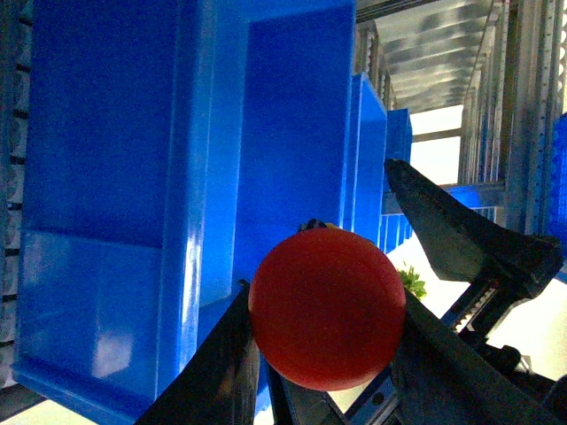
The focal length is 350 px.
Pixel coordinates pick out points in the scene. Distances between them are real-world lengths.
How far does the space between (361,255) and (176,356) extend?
149 mm

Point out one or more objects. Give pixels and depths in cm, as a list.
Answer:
- red button [329, 306]: 7.9 cm

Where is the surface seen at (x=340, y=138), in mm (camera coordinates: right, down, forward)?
(82, -114, 506)

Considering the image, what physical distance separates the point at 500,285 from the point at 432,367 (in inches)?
3.91

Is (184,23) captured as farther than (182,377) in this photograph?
Yes

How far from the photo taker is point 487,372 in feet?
0.210

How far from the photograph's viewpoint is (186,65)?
0.190m

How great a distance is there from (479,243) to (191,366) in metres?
0.133

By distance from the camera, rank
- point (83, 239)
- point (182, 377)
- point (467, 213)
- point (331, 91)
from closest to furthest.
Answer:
point (182, 377) → point (467, 213) → point (83, 239) → point (331, 91)

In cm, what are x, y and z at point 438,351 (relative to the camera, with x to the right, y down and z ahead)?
(3.1, 2.6, 6.9)

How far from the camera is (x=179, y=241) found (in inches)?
7.48

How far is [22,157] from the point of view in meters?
0.270

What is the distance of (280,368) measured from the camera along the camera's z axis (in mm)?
80

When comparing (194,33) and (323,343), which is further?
(194,33)

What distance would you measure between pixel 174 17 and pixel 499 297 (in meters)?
0.216

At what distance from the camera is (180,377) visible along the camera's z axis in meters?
0.065

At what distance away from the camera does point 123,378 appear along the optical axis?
0.211 m

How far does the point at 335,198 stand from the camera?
50.6 cm
